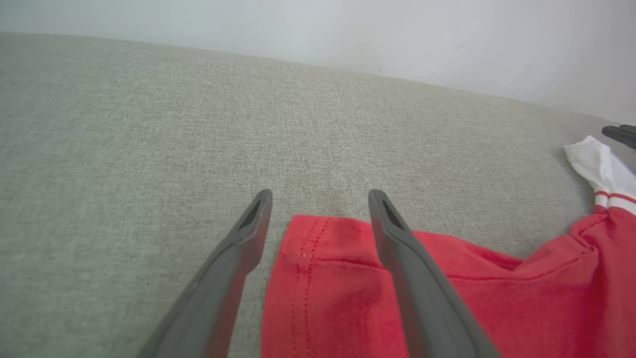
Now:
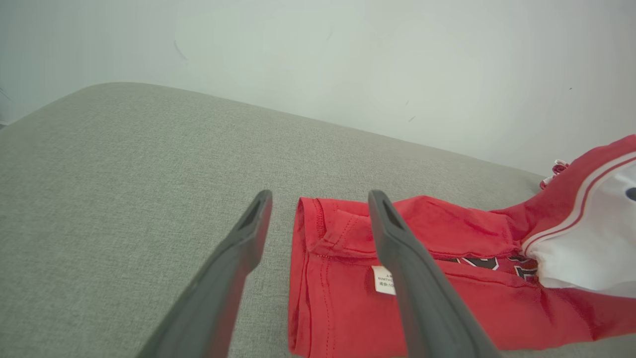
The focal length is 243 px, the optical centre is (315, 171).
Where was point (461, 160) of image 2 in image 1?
[561, 123]
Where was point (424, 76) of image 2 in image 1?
out of view
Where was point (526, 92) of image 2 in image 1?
out of view
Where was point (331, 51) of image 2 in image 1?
out of view
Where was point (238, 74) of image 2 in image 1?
out of view
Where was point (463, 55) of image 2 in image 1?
out of view
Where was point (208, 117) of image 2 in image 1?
[86, 113]
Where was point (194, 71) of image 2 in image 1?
out of view
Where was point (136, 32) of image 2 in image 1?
out of view
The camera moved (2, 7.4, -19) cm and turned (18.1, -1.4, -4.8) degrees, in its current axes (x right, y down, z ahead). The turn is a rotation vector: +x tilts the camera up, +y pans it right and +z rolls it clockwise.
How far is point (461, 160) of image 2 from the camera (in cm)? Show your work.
In image 1: (561, 123)
Lens distortion: too large to triangulate
Depth by eye: about 45.4 cm
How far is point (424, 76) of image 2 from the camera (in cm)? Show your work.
In image 1: out of view, so can't triangulate
Depth by eye: about 55.6 cm
